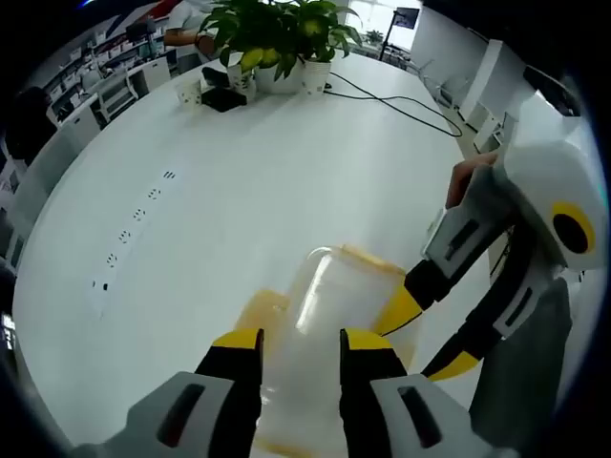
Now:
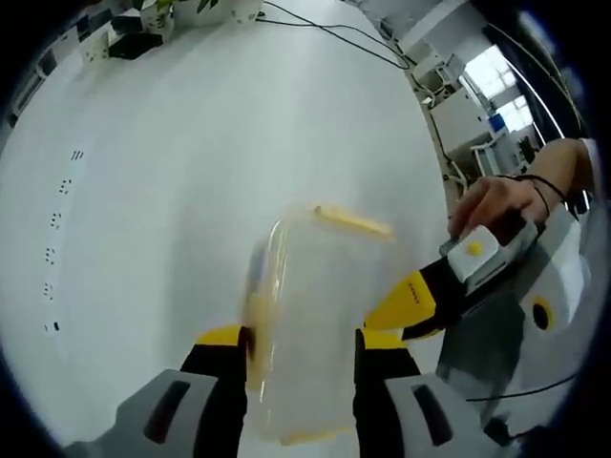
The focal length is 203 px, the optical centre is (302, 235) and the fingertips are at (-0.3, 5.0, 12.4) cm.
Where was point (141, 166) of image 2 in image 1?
[219, 194]
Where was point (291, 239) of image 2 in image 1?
[315, 265]
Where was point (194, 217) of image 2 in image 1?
[251, 241]
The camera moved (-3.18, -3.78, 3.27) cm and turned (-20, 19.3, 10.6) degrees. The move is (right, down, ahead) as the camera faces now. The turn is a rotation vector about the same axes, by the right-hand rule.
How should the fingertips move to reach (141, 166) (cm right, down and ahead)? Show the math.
Same point in image 1: (219, 194)
Lens distortion: too large to triangulate
Depth by eye ≈ 15.1 cm
Right of the camera ≈ -16.7 cm
Down from the camera ≈ -7.2 cm
Offset = (right, down, depth) - fingertips = (-16.7, -7.2, 15.1) - (-0.3, 5.0, 12.4) = (-16.4, -12.2, 2.7) cm
If I closed now, would that point be between the fingertips? no
